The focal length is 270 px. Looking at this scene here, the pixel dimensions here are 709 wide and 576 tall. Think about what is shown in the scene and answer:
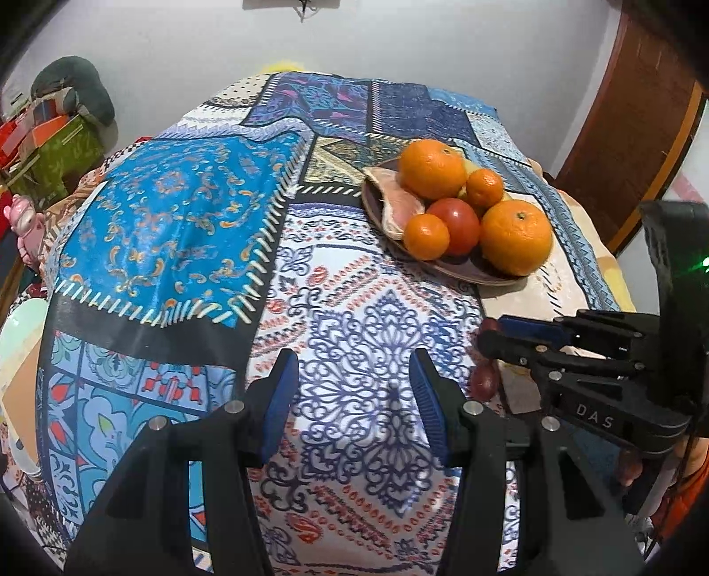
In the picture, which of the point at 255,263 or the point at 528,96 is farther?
the point at 528,96

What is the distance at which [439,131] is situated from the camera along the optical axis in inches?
16.06

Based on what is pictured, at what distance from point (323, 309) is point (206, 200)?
0.461 ft

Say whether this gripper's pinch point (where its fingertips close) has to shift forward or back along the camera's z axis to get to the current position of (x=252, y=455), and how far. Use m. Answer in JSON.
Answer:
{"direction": "back", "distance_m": 0.069}

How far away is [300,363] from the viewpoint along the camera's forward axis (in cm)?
15.6

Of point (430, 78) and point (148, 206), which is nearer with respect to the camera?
point (148, 206)

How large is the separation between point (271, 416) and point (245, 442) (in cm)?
1.6

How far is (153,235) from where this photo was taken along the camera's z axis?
6.82 inches

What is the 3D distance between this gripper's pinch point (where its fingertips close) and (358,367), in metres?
0.033

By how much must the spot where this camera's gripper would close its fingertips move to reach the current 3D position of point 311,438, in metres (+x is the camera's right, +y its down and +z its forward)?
(-0.023, 0.046, -0.004)

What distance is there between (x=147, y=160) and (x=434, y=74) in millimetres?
1388

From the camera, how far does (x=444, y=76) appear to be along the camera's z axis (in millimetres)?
1044

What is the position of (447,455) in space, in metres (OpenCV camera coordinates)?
(0.024, 0.045, 0.059)

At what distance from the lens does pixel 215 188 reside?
213mm

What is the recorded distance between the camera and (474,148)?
40.4 cm

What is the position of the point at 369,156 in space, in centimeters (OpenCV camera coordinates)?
(1.8, -16.8, 32.6)

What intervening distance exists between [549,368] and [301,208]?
0.224m

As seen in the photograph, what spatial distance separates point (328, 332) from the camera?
0.561ft

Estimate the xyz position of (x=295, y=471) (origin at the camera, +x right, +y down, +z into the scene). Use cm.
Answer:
(-2.9, 8.8, 10.5)

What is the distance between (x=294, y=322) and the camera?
17.3 cm

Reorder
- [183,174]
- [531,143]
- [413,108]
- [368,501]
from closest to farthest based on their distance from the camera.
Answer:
[368,501] < [183,174] < [413,108] < [531,143]

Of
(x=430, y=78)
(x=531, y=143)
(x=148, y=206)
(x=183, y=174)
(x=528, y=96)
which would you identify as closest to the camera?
(x=148, y=206)

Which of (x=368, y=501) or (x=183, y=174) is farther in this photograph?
(x=183, y=174)

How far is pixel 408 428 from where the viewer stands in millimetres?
139

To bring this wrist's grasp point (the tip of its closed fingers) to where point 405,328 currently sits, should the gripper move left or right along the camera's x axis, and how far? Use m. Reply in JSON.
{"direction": "right", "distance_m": 0.033}

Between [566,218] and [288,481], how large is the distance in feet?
1.530

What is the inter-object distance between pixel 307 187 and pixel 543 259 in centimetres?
22.7
